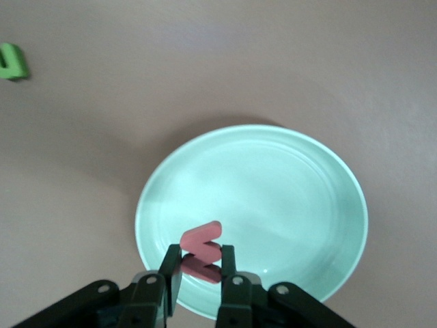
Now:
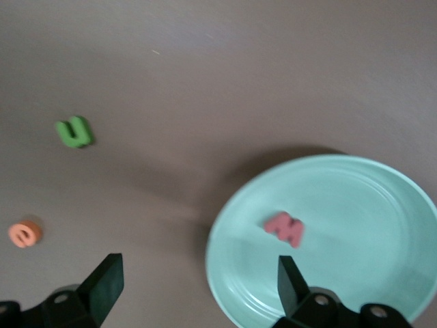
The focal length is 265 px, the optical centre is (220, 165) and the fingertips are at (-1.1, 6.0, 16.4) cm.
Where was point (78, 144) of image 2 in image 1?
[9, 76]
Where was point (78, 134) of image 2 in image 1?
[10, 65]
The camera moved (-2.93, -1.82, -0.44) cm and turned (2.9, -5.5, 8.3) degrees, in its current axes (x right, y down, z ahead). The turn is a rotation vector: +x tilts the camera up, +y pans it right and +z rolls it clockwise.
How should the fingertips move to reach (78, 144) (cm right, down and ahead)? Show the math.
Match in image 1: (9, 76)
Lens distortion: small
Corrected for the turn = (9, 76) rotated by (-2.9, 5.5, -8.3) degrees = (41, 123)
Parallax in x = 41 - 78 = -37 px
Pixels from centre = 41 - 220 = -179 px
Depth = (focal length * move right - pixels from centre * move ahead) / parallax = (265 * (-2.93) - (-179) * (-0.44)) / (-37) = (-776.45 - 78.76) / (-37) = -855.21 / (-37) = 23.1 cm
Right of the camera = (x - centre x) * depth / focal length = (78 - 220) * 23.1 / 265 = -12.4 cm
Down from the camera = (y - centre y) * depth / focal length = (144 - 165) * 23.1 / 265 = -1.8 cm
Offset = (right, down, depth) - fingertips = (-12.4, -1.8, 23.1) - (-1.1, 6.0, 16.4) = (-11.3, -7.8, 6.7) cm
Is that point where the fingertips would close? no
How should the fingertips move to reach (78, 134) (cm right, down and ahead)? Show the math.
Match in image 1: (10, 65)
Lens distortion: small
Corrected for the turn = (10, 65) rotated by (-2.9, 5.5, -8.3) degrees = (41, 113)
Parallax in x = 41 - 78 = -37 px
Pixels from centre = 41 - 220 = -179 px
Depth = (focal length * move right - pixels from centre * move ahead) / parallax = (265 * (-2.93) - (-179) * (-0.44)) / (-37) = (-776.45 - 78.76) / (-37) = -855.21 / (-37) = 23.1 cm
Right of the camera = (x - centre x) * depth / focal length = (78 - 220) * 23.1 / 265 = -12.4 cm
Down from the camera = (y - centre y) * depth / focal length = (134 - 165) * 23.1 / 265 = -2.7 cm
Offset = (right, down, depth) - fingertips = (-12.4, -2.7, 23.1) - (-1.1, 6.0, 16.4) = (-11.3, -8.7, 6.7) cm
Is that point where the fingertips would close? no
